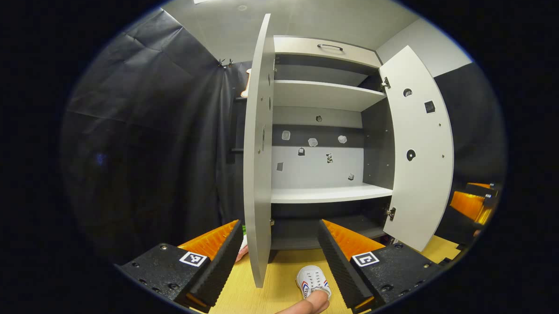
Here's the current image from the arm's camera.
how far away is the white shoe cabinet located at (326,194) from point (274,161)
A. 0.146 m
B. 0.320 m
B. 0.320 m

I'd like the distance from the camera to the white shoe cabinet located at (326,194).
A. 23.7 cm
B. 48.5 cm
B. 48.5 cm

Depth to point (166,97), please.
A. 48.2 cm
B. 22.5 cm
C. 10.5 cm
A. 48.2 cm

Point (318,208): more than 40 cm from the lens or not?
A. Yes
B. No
A. Yes

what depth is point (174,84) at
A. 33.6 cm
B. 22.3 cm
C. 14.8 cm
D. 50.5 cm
D. 50.5 cm

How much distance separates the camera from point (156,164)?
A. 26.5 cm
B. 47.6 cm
B. 47.6 cm

